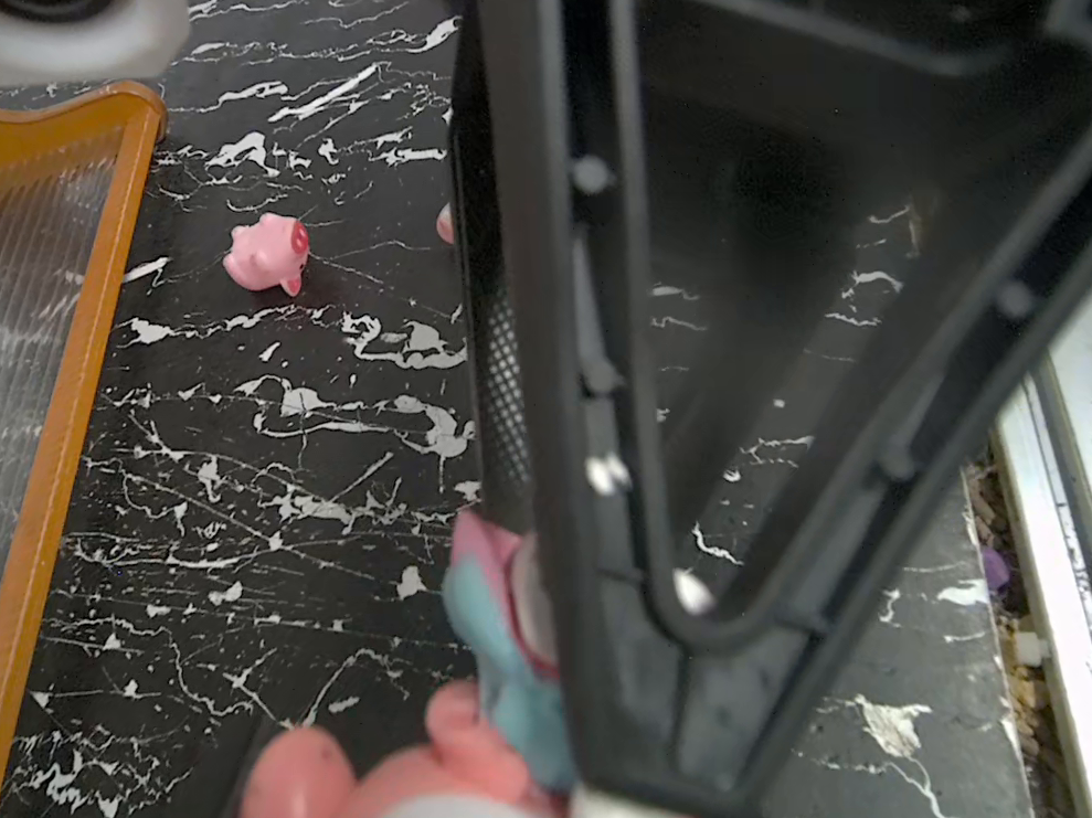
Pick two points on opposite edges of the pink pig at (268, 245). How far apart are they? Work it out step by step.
Real size ≈ 3.7 cm
Opposite edges: (258, 292), (275, 214)
Size in pixels = √((275 - 258)² + (292 - 214)²) = 80 px
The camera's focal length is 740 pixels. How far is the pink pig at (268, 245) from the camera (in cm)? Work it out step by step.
Distance = focal length · real size / size in pixels = 740 · 3.7 / 80 = 34.2 cm
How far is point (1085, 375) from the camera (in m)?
0.248
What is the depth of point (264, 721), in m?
0.259
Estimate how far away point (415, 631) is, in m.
0.263
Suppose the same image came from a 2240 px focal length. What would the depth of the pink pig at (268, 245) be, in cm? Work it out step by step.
Distance = focal length · real size / size in pixels = 2240 · 3.7 / 80 = 103.6 cm
